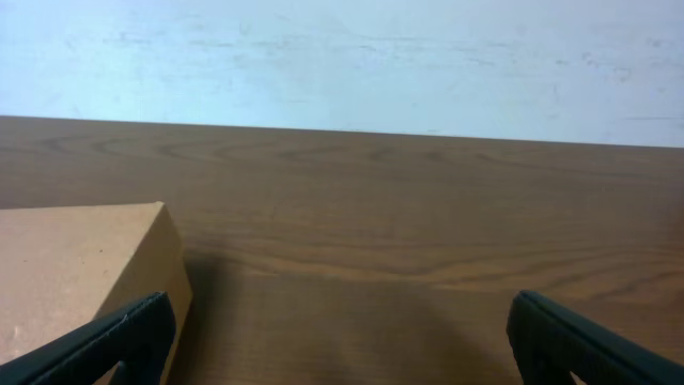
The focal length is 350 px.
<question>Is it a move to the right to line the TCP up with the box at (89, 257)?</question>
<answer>Nope</answer>
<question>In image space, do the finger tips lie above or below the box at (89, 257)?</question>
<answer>Below</answer>
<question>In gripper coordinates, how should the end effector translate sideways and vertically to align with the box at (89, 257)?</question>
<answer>Left: 13.9 cm, down: 4.1 cm</answer>
